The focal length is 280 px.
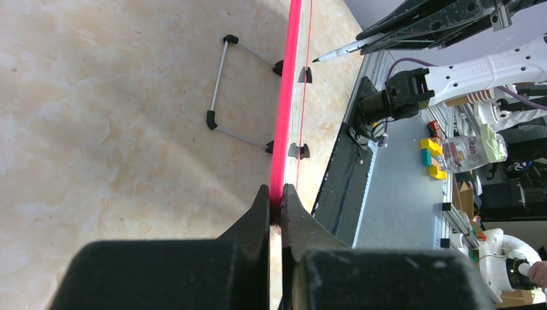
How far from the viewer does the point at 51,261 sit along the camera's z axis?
238 mm

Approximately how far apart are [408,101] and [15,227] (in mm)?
583

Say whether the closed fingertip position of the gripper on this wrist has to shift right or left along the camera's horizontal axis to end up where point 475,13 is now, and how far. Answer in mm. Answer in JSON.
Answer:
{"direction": "right", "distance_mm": 170}

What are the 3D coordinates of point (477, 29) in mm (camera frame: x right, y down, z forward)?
(191, -121, 265)

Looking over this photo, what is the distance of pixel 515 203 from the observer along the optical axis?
5.545 feet

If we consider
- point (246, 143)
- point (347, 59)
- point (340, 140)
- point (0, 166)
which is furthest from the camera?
point (347, 59)

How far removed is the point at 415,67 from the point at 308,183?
0.611 m

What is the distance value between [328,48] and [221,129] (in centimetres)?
36.3

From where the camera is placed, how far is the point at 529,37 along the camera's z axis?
0.691 meters

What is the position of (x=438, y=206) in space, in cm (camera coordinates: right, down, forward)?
(50.2, 16.1, 86.4)

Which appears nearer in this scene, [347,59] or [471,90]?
[471,90]

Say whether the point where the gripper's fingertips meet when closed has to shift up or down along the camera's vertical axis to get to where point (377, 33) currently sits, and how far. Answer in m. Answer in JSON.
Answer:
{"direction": "up", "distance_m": 0.154}

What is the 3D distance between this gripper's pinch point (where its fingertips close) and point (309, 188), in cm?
34.1

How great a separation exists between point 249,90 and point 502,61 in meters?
0.448

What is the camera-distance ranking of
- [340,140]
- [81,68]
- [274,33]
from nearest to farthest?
[81,68], [274,33], [340,140]

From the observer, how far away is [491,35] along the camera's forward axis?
714 millimetres

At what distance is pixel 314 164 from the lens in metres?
0.504

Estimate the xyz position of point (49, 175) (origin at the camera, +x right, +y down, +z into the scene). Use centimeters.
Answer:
(-20.7, 1.9, 24.9)

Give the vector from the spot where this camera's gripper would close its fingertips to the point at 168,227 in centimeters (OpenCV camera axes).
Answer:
(-12.3, 6.2, 16.2)

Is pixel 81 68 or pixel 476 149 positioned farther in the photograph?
pixel 476 149

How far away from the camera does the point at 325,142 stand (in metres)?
0.539

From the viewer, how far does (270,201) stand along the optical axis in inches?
4.62

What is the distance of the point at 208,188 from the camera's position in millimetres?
354

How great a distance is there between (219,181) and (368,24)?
2.191 feet

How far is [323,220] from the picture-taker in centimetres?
48.7

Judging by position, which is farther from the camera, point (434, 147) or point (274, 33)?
point (434, 147)

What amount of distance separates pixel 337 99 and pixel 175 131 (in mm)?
376
